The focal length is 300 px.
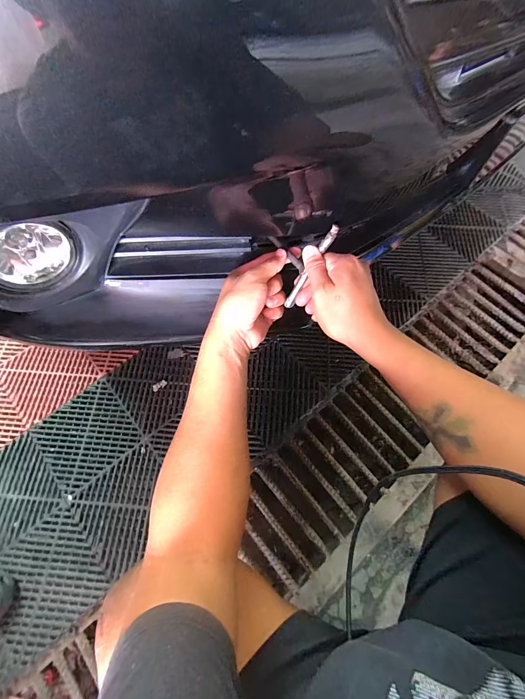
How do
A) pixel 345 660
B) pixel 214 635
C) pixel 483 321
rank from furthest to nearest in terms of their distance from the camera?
pixel 483 321, pixel 345 660, pixel 214 635

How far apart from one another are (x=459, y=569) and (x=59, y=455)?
2.524 feet

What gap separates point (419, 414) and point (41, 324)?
1.404ft

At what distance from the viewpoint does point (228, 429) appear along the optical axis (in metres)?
0.335

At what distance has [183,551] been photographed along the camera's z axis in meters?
0.283

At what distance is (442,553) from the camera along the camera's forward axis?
0.366m

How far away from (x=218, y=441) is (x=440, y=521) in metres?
0.295

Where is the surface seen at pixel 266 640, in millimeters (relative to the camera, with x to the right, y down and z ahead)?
(4, 306, 320)

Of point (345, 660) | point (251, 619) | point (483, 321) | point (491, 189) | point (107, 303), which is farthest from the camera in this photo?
point (491, 189)

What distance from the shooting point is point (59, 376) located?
771 millimetres

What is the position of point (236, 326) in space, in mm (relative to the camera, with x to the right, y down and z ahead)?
(-30, -27, 354)

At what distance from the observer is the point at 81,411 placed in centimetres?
73.5

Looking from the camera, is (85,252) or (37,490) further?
(37,490)

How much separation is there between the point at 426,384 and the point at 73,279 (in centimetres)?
40.4

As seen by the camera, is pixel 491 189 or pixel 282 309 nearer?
pixel 282 309

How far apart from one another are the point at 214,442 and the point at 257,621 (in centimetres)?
20.1

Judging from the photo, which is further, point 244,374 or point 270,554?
point 270,554

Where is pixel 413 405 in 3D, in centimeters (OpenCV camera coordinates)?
(15.3, 5.8, 31.1)

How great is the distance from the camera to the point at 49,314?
1.171 feet

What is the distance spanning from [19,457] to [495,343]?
4.012ft

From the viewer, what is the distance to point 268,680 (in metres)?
0.298

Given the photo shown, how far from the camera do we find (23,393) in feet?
2.479

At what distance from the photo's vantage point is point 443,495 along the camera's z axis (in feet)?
1.270
